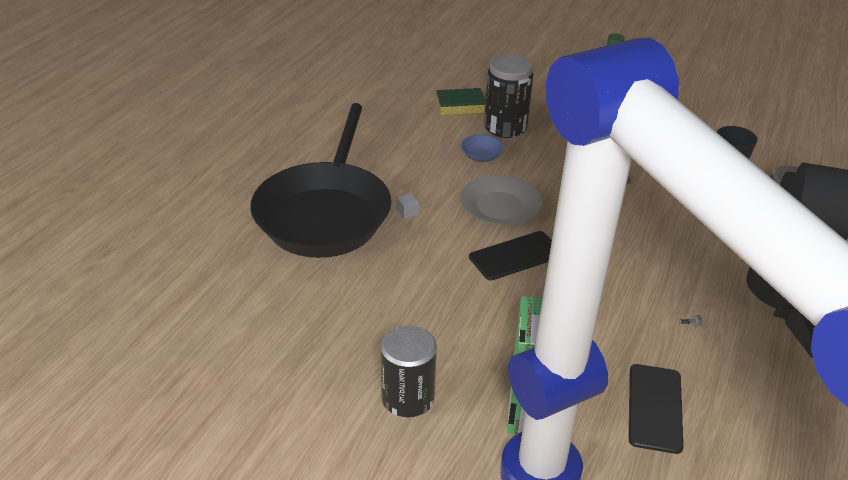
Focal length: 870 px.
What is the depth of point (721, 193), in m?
0.664
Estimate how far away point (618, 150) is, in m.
0.766
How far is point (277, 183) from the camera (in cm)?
154.9
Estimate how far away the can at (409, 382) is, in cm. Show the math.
Actual size ≈ 12.5 cm
Opposite edges: (409, 326), (409, 417)
Apparent size = 417 - 326 = 91 px
Distance = focal length · actual size / apparent size = 870 · 12.5 / 91 = 119.5 cm
